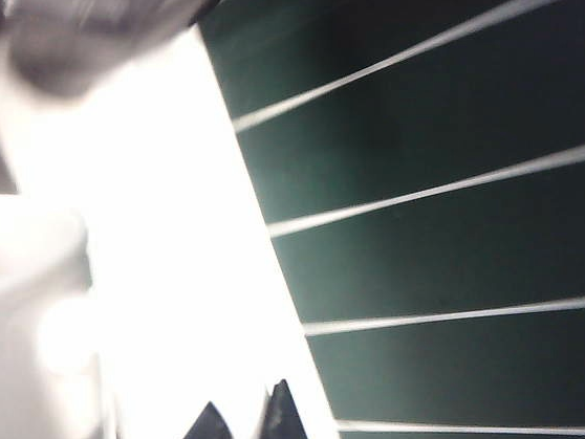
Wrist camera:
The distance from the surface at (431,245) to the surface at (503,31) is 4.8 in.
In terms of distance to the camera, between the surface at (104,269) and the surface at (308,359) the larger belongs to the surface at (308,359).
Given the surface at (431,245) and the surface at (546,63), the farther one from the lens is the surface at (431,245).
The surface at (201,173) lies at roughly 13.3 in from the camera.
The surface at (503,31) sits 9.4 in from the camera.
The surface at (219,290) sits 13.9 in from the camera.
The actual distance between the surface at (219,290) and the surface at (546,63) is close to 9.9 in.
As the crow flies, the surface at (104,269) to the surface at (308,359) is 6.2 in.
